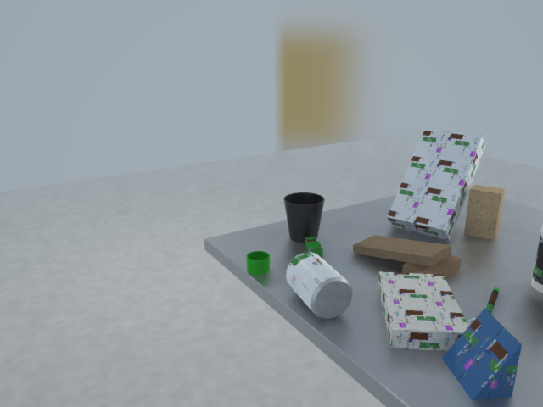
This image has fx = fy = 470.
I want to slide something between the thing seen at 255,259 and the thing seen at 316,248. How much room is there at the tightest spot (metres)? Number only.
0.09
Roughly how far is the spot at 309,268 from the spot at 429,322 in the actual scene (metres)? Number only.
0.20
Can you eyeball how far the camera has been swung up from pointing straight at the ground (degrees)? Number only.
71
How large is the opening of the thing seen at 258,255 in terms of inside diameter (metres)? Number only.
0.04
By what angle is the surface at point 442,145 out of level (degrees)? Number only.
44
